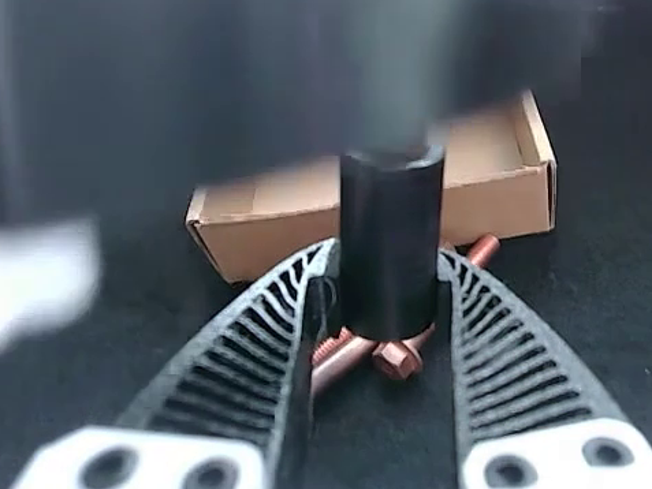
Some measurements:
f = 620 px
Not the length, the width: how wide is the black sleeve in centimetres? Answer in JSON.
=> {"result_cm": 1.9}
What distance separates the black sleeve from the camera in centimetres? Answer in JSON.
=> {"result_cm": 11.5}
